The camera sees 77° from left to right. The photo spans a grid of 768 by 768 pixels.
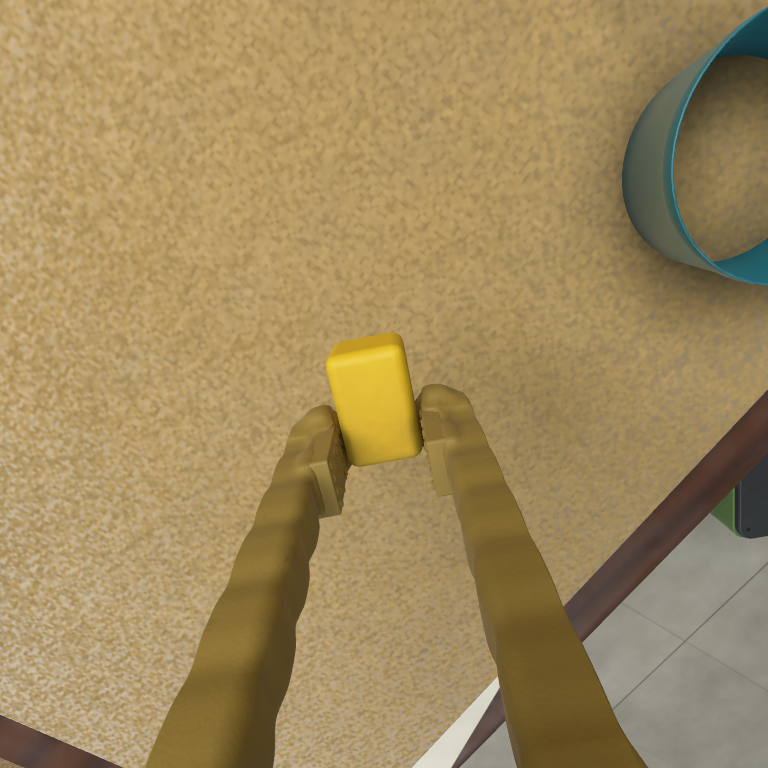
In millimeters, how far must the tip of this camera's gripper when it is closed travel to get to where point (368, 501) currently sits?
165

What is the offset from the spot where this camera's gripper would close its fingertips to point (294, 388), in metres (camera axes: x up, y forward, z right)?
(0.014, 0.129, -0.055)

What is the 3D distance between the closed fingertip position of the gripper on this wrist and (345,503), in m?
0.17

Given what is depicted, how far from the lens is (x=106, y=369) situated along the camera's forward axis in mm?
298

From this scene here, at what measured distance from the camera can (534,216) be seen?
0.893ft

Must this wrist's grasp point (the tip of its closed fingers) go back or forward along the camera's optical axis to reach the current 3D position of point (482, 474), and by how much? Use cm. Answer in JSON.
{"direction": "back", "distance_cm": 5.8}

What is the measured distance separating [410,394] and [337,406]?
24 mm

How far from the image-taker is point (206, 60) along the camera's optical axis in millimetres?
249

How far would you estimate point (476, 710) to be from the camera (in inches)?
15.10

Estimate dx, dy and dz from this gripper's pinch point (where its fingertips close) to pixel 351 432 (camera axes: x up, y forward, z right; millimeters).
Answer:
(1, -14, -10)

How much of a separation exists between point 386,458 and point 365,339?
4.1 centimetres

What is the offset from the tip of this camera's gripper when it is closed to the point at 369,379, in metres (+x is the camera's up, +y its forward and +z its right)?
(0.018, -0.019, -0.004)

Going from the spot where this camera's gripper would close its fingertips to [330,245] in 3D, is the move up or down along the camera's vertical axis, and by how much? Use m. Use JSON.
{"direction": "up", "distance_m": 0.096}

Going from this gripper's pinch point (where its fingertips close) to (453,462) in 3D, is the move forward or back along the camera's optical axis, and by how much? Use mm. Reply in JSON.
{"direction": "back", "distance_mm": 49}

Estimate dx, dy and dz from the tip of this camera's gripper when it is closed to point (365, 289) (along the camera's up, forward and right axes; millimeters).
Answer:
(72, 111, -11)

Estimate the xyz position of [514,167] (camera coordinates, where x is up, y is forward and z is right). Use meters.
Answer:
(0.118, 0.265, 0.071)

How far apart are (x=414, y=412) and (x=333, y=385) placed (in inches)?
1.09

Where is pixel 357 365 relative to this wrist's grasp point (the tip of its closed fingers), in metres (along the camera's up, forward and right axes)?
(0.022, -0.021, -0.008)

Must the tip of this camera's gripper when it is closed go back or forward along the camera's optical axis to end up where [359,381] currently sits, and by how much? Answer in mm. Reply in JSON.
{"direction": "back", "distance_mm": 19}

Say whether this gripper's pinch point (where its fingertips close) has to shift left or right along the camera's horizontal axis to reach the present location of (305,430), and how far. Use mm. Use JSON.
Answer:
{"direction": "left", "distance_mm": 26}
